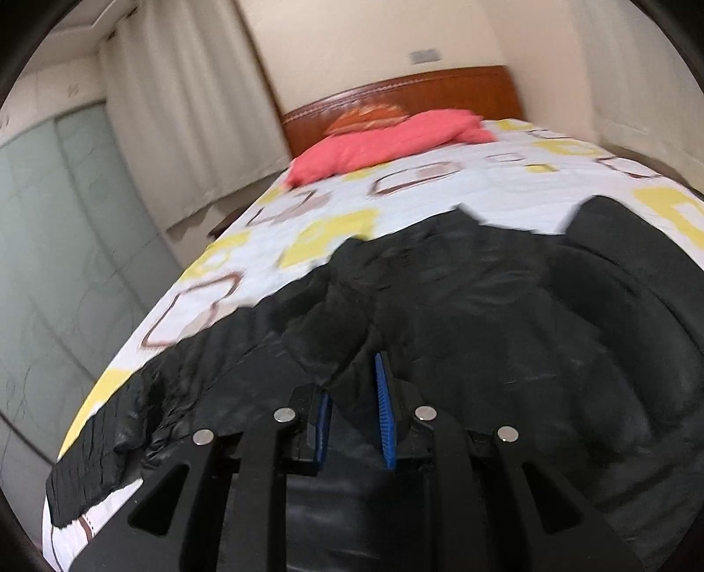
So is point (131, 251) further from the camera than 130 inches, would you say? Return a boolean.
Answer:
False
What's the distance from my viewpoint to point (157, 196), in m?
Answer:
I'd say 1.742 metres.
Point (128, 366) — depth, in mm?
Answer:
Roughly 411 millimetres.
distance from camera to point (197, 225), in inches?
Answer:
Looks like 77.0 inches.
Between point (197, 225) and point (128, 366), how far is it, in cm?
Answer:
Just about 191.6 centimetres.
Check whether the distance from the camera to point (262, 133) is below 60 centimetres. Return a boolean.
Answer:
False
